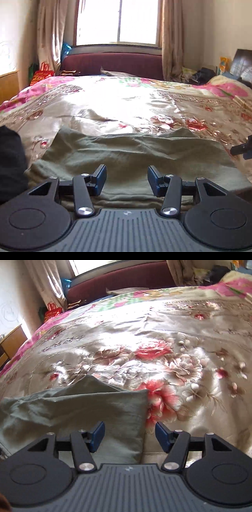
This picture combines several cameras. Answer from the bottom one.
Looking at the pants located at (82, 409) and point (240, 321), the camera sits closer to the pants located at (82, 409).
The depth of point (233, 325) is 356 millimetres.
The estimated depth of point (232, 444) from the camera is 143 millimetres.
